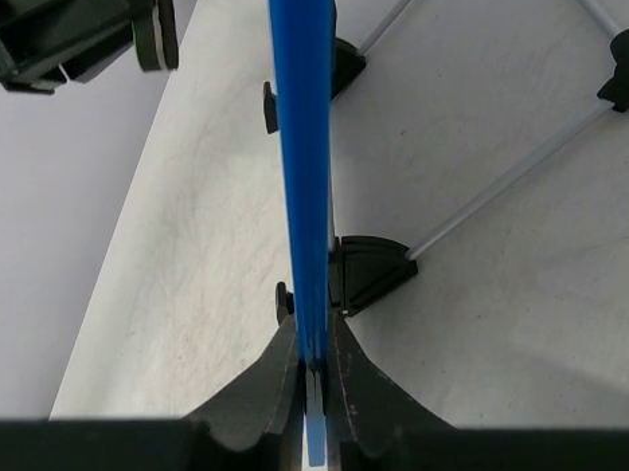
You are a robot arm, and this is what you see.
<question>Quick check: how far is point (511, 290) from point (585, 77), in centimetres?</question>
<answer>7.7cm</answer>
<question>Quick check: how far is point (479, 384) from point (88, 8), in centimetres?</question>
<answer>26.9cm</answer>
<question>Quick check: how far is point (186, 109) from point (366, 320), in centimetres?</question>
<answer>47.1cm</answer>
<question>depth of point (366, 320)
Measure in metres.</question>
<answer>0.236m</answer>
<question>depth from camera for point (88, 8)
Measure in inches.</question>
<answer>11.2in</answer>
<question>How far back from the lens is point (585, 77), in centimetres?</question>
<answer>18.0cm</answer>
